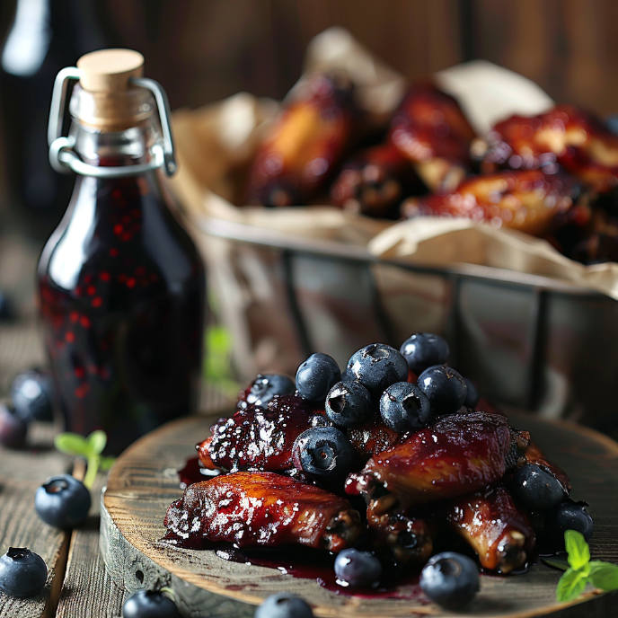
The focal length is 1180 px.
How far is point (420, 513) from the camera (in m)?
0.334
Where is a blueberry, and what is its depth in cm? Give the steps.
Pixel: (450, 579)
Edge pixels: (422, 569), (478, 590)
Size in pixels = √((478 - 422)² + (590 - 569)²) = 60 px
Physical size ≈ 1.6 cm
Distance from the camera = focal length × physical size / size in pixels = 1180 × 1.6 / 60 = 31.5 cm
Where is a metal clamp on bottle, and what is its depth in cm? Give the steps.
Pixel: (66, 142)
Edge pixels: (48, 125), (173, 145)
Size in pixels = √((173 - 48)² + (145 - 125)²) = 127 px
Physical size ≈ 4.5 cm
Distance from the camera = focal length × physical size / size in pixels = 1180 × 4.5 / 127 = 41.8 cm
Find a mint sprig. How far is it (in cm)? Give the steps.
Pixel: (85, 452)
Edge pixels: (62, 433), (108, 469)
Size in pixels = √((108 - 62)² + (469 - 433)²) = 58 px
Physical size ≈ 2.1 cm
Distance from the camera = focal length × physical size / size in pixels = 1180 × 2.1 / 58 = 42.7 cm
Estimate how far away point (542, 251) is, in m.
0.421
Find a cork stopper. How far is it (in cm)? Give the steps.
Pixel: (110, 91)
Edge pixels: (110, 130), (111, 49)
Size in pixels = √((111 - 110)² + (130 - 49)²) = 81 px
Physical size ≈ 2.7 cm
Distance from the camera = focal length × physical size / size in pixels = 1180 × 2.7 / 81 = 39.3 cm
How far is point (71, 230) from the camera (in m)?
0.419
